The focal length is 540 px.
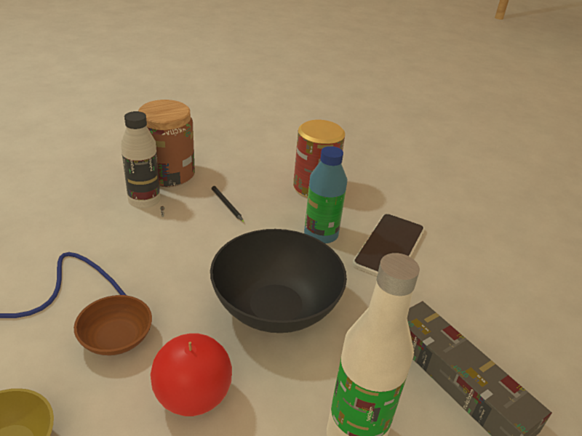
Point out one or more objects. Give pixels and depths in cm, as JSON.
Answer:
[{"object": "box", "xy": [473, 377], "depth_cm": 57.0}, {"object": "jar", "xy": [172, 140], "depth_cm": 82.2}, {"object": "bottle", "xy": [326, 196], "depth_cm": 74.0}, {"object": "pen", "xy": [227, 203], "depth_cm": 83.9}]

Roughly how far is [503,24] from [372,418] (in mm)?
1637

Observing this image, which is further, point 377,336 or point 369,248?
point 369,248

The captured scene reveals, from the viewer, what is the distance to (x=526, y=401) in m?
0.551

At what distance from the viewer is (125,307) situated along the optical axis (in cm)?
64.4

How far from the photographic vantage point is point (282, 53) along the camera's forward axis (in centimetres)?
139.9

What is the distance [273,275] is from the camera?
0.717 m

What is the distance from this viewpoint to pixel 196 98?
1.148 metres

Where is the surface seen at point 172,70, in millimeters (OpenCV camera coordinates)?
(-276, -343, 1256)

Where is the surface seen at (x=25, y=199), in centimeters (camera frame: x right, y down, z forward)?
(-40.5, -2.8, 82.2)

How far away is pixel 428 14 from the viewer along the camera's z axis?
178.9cm

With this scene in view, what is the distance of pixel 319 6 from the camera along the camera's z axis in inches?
69.44

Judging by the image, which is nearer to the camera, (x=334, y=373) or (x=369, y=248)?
(x=334, y=373)

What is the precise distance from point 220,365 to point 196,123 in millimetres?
637

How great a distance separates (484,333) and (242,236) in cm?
32.7

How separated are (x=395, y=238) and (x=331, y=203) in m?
0.122

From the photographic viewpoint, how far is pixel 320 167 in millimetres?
733

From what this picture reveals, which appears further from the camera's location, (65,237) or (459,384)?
(65,237)
